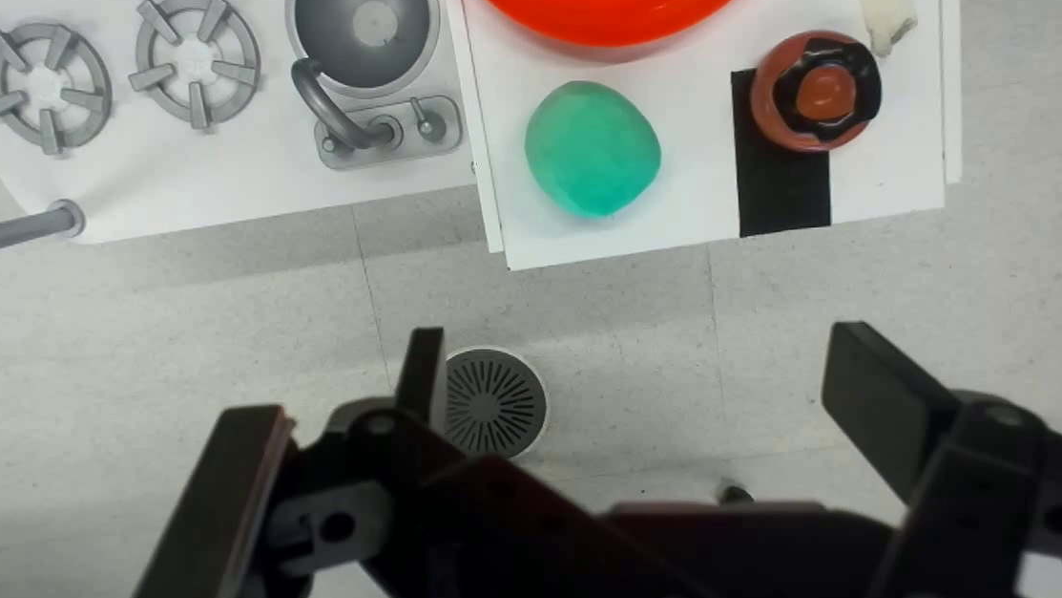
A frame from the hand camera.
> Check whether the green plushie @ (593, 151) measures more than 40 mm from side to side. (yes/no)
Yes
> In the actual world, the drain cover @ (499, 405) is how far from the green plushie @ (593, 151), in mm? No need to be exact. Use a full sentence.
A string stretched from the drain cover @ (499, 405) to the green plushie @ (593, 151) would measure 986 mm.
> Who's closer to the camera, the orange plate @ (614, 23) or the grey tap @ (351, 134)? Use a full sentence.
Of the orange plate @ (614, 23) and the grey tap @ (351, 134), the lower depth value goes to the orange plate.
> the depth at the green plushie @ (593, 151), in mm? No need to be exact. Use a full sentence.
Along the camera's viewing axis, the green plushie @ (593, 151) is 326 mm out.
